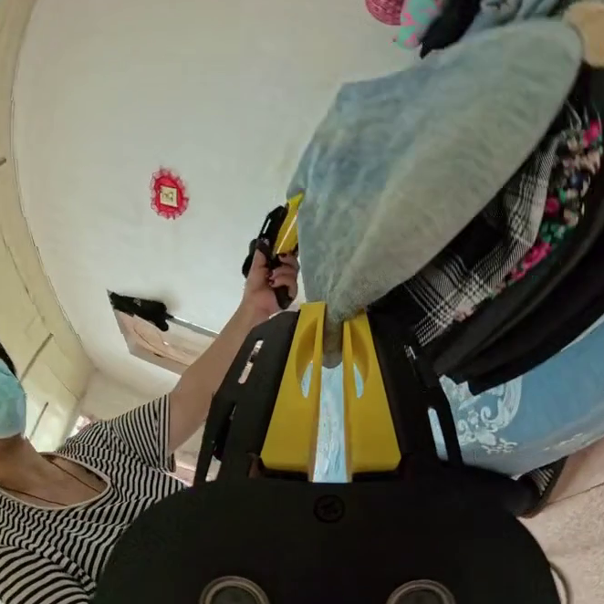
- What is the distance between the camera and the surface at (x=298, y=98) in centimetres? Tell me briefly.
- About 92 cm.
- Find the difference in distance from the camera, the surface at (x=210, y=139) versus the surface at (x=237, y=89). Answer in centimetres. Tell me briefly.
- 19 cm, approximately.
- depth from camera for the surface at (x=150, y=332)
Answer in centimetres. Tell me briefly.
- Estimated at 252 cm.
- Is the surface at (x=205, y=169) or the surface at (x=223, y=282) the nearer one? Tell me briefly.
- The surface at (x=205, y=169) is closer to the camera.
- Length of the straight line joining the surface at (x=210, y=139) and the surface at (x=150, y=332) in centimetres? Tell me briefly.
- 215 cm or so.
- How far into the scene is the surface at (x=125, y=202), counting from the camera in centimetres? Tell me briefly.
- 144 cm or so.
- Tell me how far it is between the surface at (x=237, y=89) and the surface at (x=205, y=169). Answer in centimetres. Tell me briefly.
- About 46 cm.
